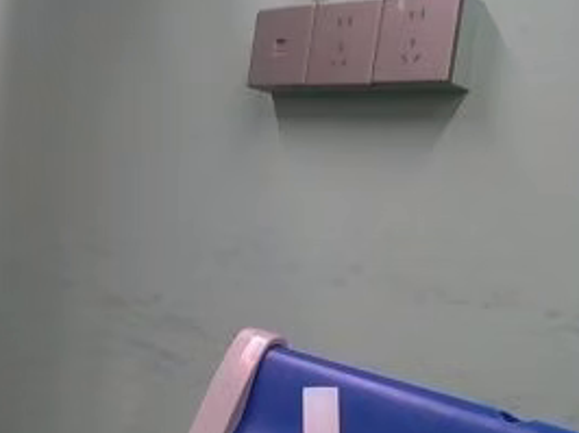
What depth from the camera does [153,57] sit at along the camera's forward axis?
3.736ft

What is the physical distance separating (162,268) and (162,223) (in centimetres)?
5.8

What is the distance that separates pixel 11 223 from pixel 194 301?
0.457 meters

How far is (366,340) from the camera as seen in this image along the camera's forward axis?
848 mm

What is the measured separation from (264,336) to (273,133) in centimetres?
57.6

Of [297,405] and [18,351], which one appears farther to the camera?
[18,351]

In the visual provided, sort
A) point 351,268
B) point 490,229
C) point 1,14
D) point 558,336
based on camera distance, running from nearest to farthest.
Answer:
1. point 558,336
2. point 490,229
3. point 351,268
4. point 1,14

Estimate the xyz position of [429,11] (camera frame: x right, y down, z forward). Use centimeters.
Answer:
(12.8, -18.7, 80.3)

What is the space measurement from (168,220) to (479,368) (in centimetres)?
46.9

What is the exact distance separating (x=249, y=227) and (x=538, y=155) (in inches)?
13.90

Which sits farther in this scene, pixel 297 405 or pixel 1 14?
pixel 1 14

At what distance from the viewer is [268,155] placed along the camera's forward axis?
0.973 m

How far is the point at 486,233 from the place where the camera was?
0.773 meters

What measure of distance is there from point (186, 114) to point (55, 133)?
11.70 inches

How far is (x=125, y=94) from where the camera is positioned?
46.26 inches

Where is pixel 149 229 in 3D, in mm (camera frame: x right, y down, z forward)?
(-181, 18, 1102)

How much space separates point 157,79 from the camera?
44.46 inches

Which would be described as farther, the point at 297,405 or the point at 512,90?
the point at 512,90

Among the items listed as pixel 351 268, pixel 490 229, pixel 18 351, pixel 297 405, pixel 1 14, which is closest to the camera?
pixel 297 405

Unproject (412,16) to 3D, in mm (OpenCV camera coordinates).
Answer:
(114, -186, 817)

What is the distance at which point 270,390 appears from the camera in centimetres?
39.7

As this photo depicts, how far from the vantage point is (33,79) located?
134.5 centimetres

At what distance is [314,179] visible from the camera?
3.023 ft
